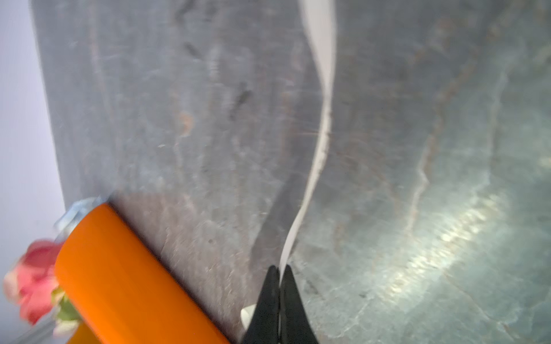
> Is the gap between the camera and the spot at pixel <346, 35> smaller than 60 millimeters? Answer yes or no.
No.
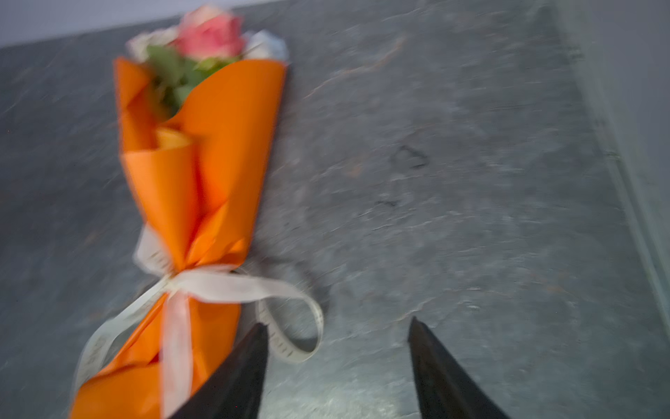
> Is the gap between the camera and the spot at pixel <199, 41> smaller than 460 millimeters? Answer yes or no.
Yes.
